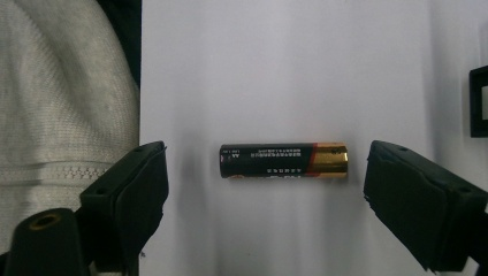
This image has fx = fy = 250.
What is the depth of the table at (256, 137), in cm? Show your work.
True size ≈ 14.1 cm
Edge pixels: (140, 137), (469, 137)
Apparent size = 469 - 140 = 329 px
Distance from the camera = focal length * true size / apparent size = 250 * 14.1 / 329 = 10.7 cm
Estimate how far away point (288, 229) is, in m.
0.107
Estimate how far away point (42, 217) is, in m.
0.059
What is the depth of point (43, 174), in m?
0.124
